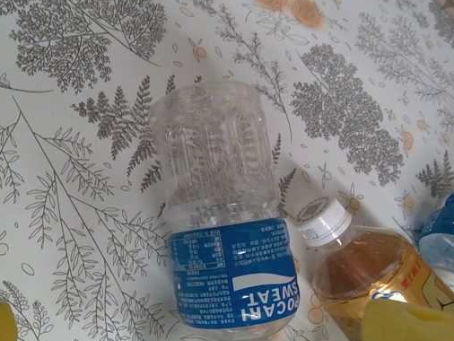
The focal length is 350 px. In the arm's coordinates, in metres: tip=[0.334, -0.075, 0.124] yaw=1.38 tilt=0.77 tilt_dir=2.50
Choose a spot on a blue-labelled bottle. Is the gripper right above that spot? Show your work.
Blue-labelled bottle: at (228, 270)
Where the gripper would land: (109, 295)
Gap right in the picture ≈ 0.040 m
Gap up in the picture ≈ 0.012 m
Picture right, in the arm's axes = (cos(yaw), sin(yaw)) = (cos(1.38), sin(1.38)) = (0.190, 0.982)
Picture up, in the arm's axes = (-sin(yaw), cos(yaw)) = (-0.982, 0.190)
Move = gap right × picture right + gap up × picture up = 0.040 × (0.190, 0.982) + 0.012 × (-0.982, 0.190) = (-0.004, 0.042) m
Target = tip + move = (0.334, -0.075) + (-0.004, 0.042) = (0.330, -0.033) m
Length of the move = √((-0.004)² + 0.042²) = 0.042 m
Lined up (within 0.02 m)? 0.042 ≥ 0.02, so no
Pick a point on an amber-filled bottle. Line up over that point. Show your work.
Amber-filled bottle: at (359, 275)
Where the gripper would land: (109, 295)
Gap right in the picture ≈ 0.131 m
Gap up in the picture ≈ 0.008 m
Picture right, in the arm's axes = (cos(yaw), sin(yaw)) = (cos(1.38), sin(1.38)) = (0.190, 0.982)
Picture up, in the arm's axes = (-sin(yaw), cos(yaw)) = (-0.982, 0.190)
Move = gap right × picture right + gap up × picture up = 0.131 × (0.190, 0.982) + 0.008 × (-0.982, 0.190) = (0.017, 0.130) m
Target = tip + move = (0.334, -0.075) + (0.017, 0.130) = (0.351, 0.055) m
Length of the move = √(0.017² + 0.130²) = 0.131 m
Already lined up (within 0.02 m)? 0.131 ≥ 0.02, so no
